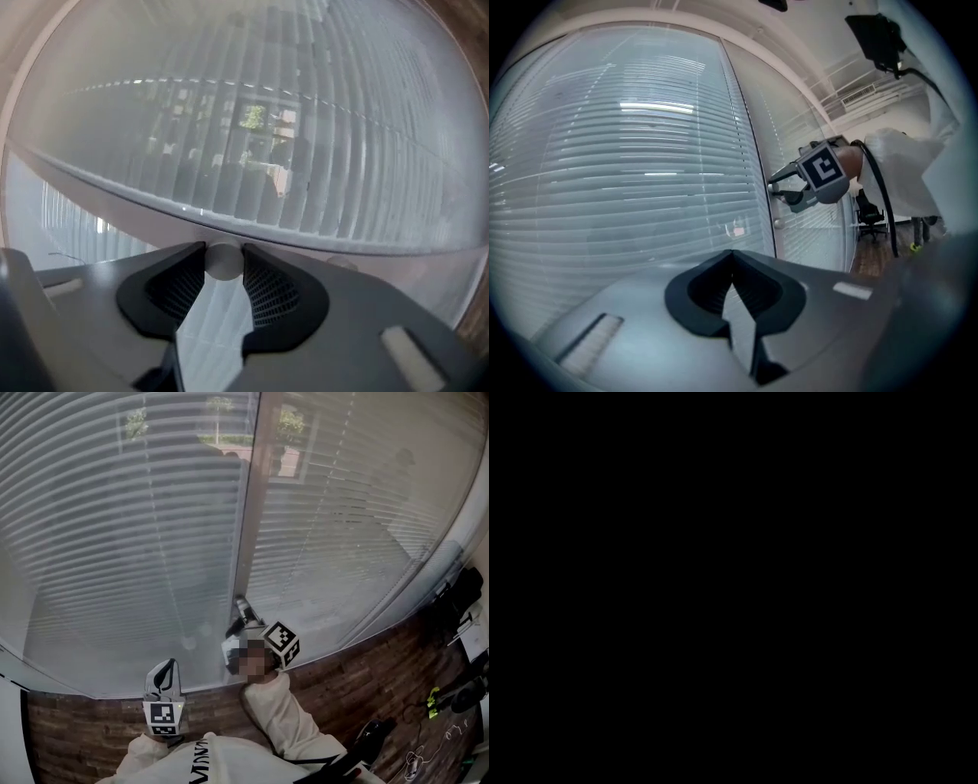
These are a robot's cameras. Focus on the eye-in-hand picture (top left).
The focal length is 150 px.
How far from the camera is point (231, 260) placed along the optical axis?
102 millimetres

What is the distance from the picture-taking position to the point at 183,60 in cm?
11.1

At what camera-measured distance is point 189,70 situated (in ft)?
0.370

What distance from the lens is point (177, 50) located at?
108 millimetres

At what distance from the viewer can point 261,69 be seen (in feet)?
0.368

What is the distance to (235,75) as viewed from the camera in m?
0.113

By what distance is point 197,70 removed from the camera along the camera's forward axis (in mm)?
113

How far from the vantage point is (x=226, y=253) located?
102 millimetres

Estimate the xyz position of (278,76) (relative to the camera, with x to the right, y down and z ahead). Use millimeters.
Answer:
(37, -114, 113)

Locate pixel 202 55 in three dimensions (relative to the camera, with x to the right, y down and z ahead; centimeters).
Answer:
(-4.2, -15.1, 11.0)

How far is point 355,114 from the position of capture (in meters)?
0.115

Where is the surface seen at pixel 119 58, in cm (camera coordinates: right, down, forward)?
(-17.5, -19.4, 10.5)
